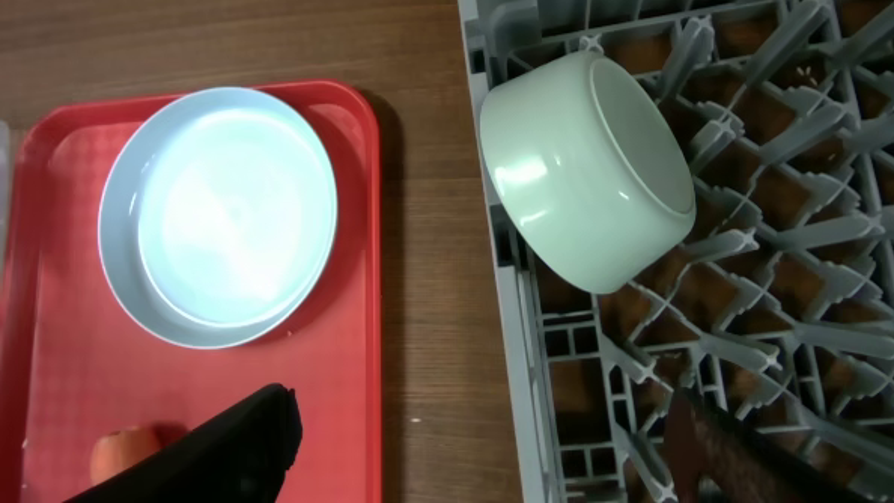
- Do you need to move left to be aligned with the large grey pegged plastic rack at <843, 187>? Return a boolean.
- False
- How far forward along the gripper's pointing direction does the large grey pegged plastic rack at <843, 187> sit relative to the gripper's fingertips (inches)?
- 7.1 inches.
